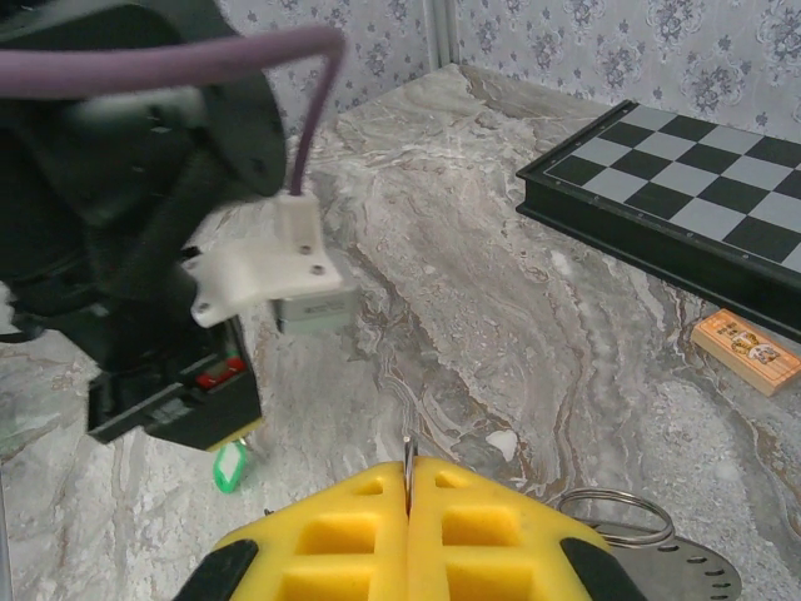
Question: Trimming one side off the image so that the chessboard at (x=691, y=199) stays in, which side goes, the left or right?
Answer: left

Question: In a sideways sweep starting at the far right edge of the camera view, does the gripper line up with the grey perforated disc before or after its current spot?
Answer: before

